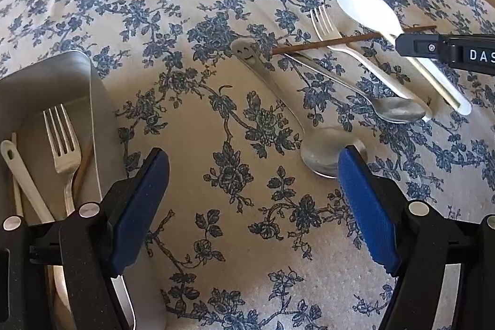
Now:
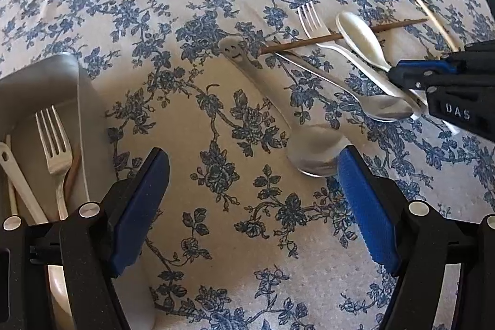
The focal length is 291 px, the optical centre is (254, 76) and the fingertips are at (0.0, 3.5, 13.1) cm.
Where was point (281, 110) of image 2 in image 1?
[295, 112]
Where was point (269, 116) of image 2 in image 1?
[283, 118]
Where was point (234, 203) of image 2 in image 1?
[248, 205]
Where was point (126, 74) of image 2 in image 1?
[137, 74]
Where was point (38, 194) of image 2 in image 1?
[45, 193]
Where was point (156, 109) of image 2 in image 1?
[168, 110]
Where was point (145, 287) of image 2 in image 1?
[156, 290]
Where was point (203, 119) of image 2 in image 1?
[216, 120]
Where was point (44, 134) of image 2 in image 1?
[51, 133]
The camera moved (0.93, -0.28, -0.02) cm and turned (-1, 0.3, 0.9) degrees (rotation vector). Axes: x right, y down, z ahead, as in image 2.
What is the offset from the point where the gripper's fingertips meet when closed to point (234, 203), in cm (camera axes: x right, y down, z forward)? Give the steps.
Same point in image 1: (248, 205)
Lens distortion: too large to triangulate
Depth ≈ 17.6 cm
Right of the camera ≈ -1.3 cm
Down from the camera ≈ 8.3 cm
Offset = (right, down, depth) - fingertips = (-1.3, 8.3, 17.6) - (0.0, 3.5, 13.1) = (-1.3, 4.8, 4.5) cm
Between the fingers? no
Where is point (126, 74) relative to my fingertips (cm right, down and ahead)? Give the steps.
Same point in image 1: (137, 74)
Lens distortion: small
Corrected for the turn = (137, 74) rotated by (1, -0.3, -0.9) degrees = (135, 71)
Shift in x = 135 - 126 = 9 px, too small to triangulate
Depth ≈ 24.9 cm
Right of the camera ≈ -11.7 cm
Down from the camera ≈ -0.2 cm
Offset = (right, down, depth) - fingertips = (-11.7, -0.2, 24.9) - (0.0, 3.5, 13.1) = (-11.7, -3.7, 11.8) cm
Between the fingers? no
